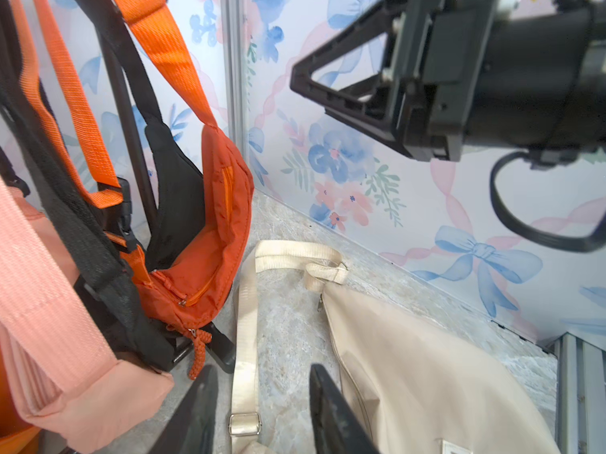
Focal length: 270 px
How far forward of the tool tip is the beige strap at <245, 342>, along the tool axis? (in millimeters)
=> 210 millimeters.
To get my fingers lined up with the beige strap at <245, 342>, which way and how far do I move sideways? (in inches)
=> Left 1.1 inches.
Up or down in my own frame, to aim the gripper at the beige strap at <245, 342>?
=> Down.
